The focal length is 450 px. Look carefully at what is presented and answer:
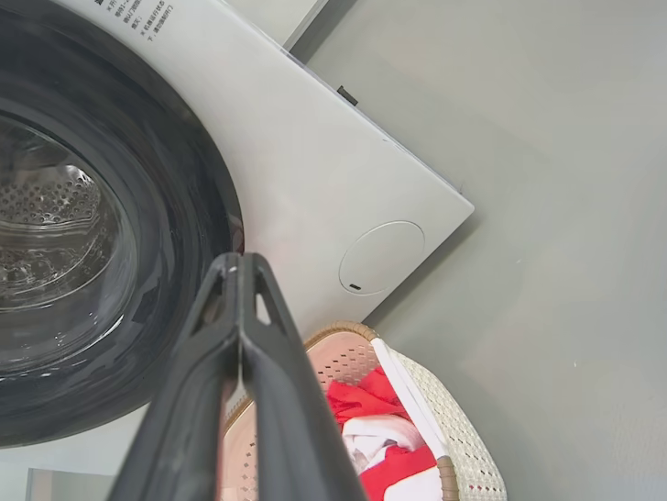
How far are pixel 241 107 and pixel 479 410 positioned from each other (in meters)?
0.40

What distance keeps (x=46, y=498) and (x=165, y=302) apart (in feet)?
3.56

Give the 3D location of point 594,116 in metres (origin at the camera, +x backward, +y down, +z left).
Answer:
(-0.573, -0.155, -0.299)

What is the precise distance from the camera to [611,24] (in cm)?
60.9

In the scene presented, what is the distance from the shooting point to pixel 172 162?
0.38m

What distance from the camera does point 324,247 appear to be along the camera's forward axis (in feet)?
1.70

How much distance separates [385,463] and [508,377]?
163mm

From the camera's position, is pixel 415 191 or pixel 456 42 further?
pixel 456 42

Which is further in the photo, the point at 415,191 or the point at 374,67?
the point at 374,67

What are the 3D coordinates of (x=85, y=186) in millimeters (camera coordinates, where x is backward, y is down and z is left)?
(-401, -62, 236)

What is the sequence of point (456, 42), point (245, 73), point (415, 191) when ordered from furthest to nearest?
1. point (456, 42)
2. point (415, 191)
3. point (245, 73)

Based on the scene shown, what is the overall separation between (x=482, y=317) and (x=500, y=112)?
0.966ft

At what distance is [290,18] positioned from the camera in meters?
0.93

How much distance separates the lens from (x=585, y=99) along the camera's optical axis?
589 millimetres

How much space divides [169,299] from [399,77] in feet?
2.01

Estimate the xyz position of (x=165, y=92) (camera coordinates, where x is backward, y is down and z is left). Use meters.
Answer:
(-0.341, -0.126, 0.132)

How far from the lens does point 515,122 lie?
25.37 inches

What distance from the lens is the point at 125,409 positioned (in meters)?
0.50

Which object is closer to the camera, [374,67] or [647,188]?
[647,188]

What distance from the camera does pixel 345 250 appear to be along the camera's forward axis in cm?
53.5

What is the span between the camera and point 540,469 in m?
0.46

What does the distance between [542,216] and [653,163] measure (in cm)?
11.2

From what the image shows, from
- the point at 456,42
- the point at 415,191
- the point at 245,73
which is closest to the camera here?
the point at 245,73
